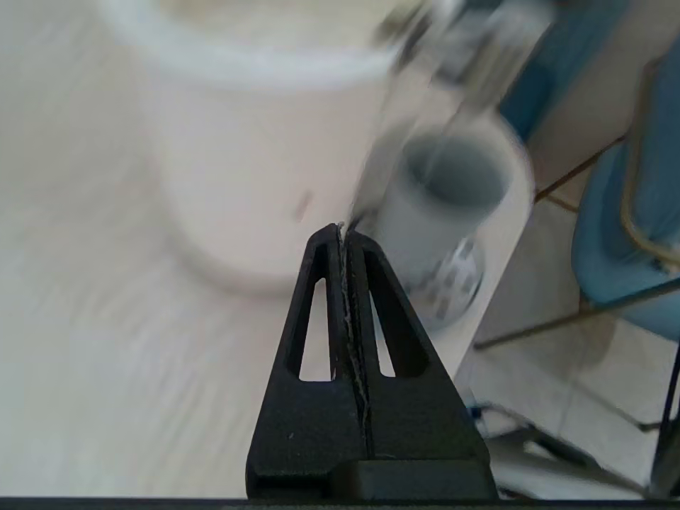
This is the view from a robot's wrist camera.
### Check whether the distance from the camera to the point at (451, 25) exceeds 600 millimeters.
no

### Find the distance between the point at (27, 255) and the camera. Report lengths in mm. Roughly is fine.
424 millimeters

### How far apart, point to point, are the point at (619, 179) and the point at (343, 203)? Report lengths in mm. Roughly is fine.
762 millimeters

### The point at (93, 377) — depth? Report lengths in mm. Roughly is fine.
372 millimeters

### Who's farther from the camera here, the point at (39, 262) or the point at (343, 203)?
the point at (39, 262)

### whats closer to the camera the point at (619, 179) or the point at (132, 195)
the point at (132, 195)

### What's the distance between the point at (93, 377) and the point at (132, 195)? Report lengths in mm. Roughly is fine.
198 millimeters

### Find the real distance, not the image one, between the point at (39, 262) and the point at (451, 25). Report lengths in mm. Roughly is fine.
410 millimeters

